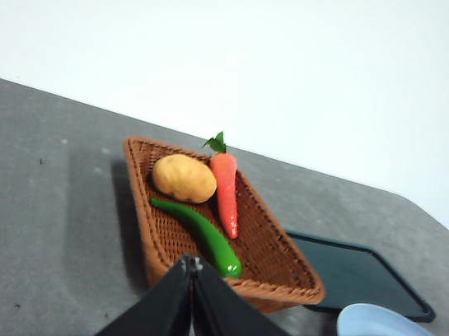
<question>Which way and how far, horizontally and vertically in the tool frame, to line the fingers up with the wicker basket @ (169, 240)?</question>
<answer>To line the gripper up with the wicker basket @ (169, 240) in its own frame, it should move 1.0 inches to the left and 5.3 inches down.</answer>
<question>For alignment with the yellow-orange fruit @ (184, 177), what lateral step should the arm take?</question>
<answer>The lateral move that lines the hand up with the yellow-orange fruit @ (184, 177) is 0.4 inches to the left.</answer>
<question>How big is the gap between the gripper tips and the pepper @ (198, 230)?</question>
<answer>Measured at the fingertips, my distance to the pepper @ (198, 230) is 12.3 inches.</answer>
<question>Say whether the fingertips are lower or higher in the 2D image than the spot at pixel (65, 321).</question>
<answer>In the 2D image, the fingertips appear higher than the spot at pixel (65, 321).</answer>
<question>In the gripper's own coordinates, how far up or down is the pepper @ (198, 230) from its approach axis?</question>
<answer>In the gripper frame, the vertical correction needed to align with the pepper @ (198, 230) is 5.0 inches down.</answer>
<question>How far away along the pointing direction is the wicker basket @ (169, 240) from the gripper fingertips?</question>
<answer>Depth-wise, along the approach, the wicker basket @ (169, 240) lies in front of the fingers by 10.8 inches.</answer>
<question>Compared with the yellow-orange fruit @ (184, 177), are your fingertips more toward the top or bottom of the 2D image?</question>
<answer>The fingertips are nearer the bottom of the 2D image than the yellow-orange fruit @ (184, 177).</answer>
